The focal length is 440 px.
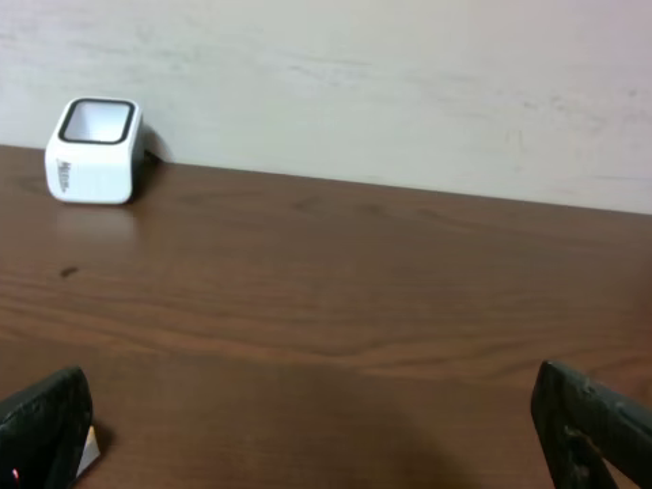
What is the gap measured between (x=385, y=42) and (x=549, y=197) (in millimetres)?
321

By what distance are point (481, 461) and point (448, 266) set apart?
219 millimetres

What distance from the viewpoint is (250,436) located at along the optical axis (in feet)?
0.866

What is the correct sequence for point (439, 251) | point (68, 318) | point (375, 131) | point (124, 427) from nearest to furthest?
point (124, 427), point (68, 318), point (439, 251), point (375, 131)

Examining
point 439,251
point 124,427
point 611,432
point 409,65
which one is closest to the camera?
point 611,432

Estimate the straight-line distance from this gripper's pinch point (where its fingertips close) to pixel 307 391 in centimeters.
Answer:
21.5

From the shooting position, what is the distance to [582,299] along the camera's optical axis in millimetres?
442

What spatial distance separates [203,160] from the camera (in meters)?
0.601

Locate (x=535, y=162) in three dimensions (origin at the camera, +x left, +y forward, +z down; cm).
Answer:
(-28.4, 61.1, -11.2)

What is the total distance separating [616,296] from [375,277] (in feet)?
0.809

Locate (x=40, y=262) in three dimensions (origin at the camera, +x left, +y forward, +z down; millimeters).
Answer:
(254, 376, 16)

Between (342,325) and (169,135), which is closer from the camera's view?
(342,325)

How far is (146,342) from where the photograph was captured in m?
0.315

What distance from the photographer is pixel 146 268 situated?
0.389 m

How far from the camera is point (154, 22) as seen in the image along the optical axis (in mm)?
514

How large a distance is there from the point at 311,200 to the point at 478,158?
240 millimetres

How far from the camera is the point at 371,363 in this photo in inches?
12.98

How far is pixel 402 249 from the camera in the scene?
478 mm

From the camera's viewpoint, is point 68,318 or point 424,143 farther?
point 424,143

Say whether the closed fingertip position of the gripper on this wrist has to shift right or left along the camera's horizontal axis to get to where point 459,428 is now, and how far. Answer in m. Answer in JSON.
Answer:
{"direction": "right", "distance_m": 0.092}

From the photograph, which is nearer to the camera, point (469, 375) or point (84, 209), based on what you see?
point (469, 375)

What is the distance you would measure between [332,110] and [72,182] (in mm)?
320

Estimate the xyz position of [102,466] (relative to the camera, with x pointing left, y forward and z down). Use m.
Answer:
(0.123, 0.235, 0.122)

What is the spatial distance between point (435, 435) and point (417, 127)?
0.409 m

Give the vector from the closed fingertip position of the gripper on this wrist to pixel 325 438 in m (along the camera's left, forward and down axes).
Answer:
(-0.005, 0.176, 0.084)

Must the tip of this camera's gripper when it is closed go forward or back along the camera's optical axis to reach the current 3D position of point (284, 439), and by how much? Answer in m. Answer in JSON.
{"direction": "forward", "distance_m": 0.171}

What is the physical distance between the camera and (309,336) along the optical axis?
345 mm
